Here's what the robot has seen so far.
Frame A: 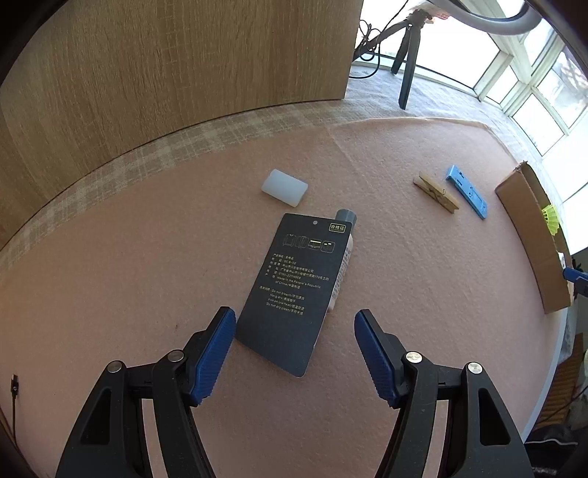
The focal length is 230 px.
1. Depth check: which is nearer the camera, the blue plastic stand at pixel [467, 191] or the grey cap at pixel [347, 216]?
grey cap
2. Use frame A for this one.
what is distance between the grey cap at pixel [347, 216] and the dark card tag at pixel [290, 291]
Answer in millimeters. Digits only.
66
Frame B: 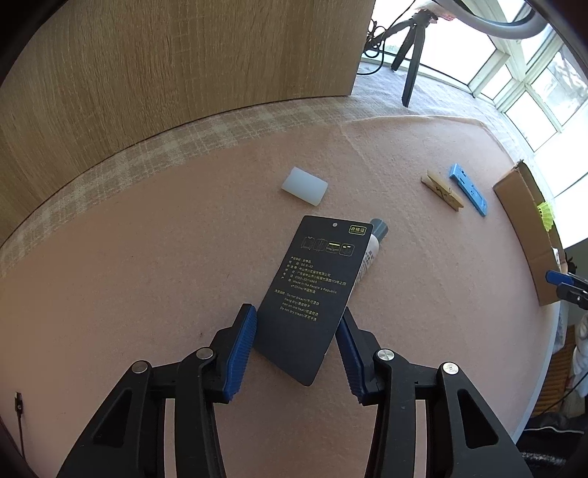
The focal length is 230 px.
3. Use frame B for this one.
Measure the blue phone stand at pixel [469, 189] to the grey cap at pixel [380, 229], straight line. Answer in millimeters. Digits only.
193
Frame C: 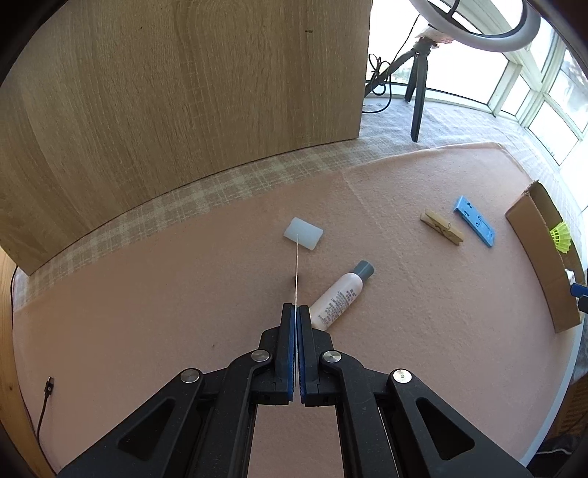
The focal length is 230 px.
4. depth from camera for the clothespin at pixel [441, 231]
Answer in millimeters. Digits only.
217
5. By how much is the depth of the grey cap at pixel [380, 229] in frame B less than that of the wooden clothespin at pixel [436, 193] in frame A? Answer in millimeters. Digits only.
45
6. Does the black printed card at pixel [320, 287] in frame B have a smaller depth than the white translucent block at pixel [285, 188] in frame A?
yes
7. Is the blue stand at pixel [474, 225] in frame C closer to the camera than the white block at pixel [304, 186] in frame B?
no
